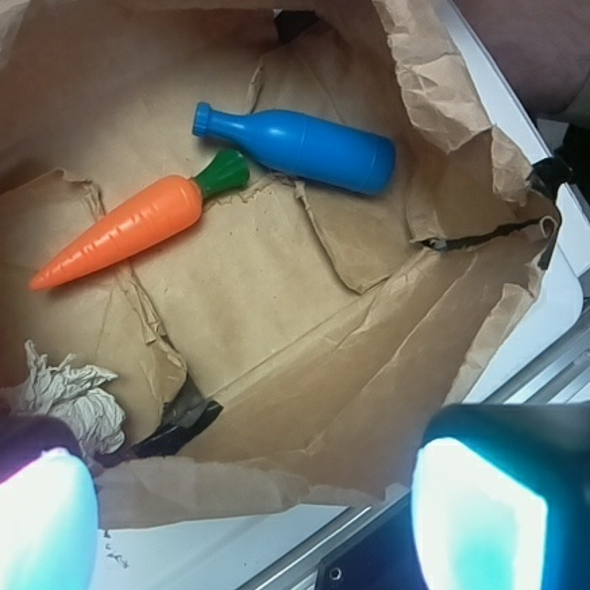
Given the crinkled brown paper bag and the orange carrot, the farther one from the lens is the orange carrot.
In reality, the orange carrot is 26 millimeters wide.
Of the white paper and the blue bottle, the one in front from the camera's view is the white paper.
